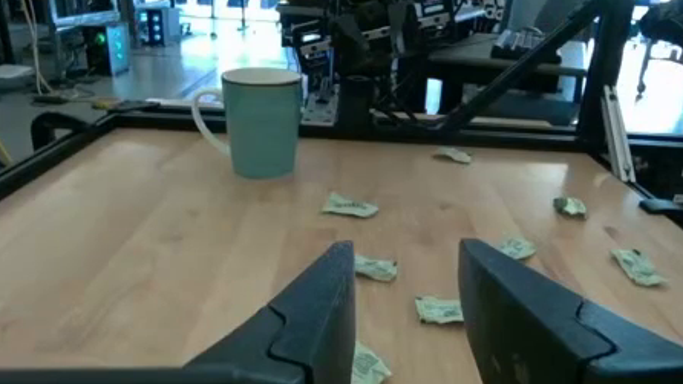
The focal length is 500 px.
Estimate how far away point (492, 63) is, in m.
1.073
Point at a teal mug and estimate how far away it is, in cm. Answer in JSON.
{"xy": [259, 92], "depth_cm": 56.1}
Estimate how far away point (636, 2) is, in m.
0.677
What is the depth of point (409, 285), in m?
0.408
